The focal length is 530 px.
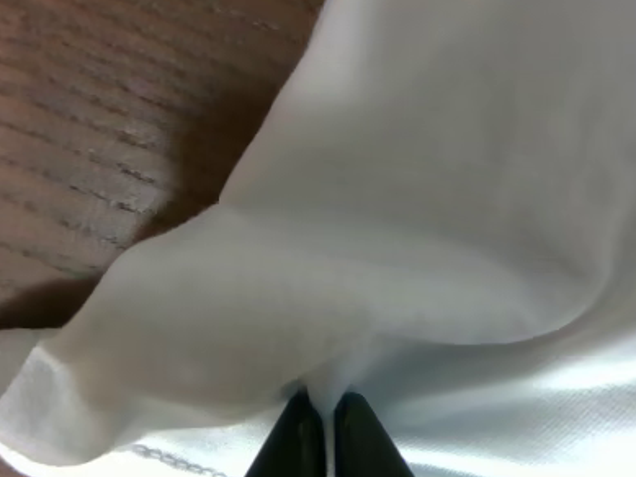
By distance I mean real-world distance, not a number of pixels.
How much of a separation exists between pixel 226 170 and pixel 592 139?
0.056 meters

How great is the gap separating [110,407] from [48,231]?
0.107 feet

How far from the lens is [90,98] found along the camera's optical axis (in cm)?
8.0

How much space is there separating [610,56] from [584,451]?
0.068m

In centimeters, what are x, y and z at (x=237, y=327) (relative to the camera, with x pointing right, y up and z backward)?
(-1.3, -1.5, -8.8)

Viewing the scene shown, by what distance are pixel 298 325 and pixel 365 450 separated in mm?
23

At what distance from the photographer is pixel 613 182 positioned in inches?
3.16

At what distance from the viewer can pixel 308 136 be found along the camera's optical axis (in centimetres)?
8.0

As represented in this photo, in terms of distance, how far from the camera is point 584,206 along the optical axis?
8.1 centimetres

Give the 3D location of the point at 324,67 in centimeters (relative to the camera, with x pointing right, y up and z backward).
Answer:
(0.1, 2.5, -7.6)

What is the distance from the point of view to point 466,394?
0.090 metres

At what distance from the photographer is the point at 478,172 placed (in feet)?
0.263

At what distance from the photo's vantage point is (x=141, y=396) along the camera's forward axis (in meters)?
0.093

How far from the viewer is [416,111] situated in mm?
78
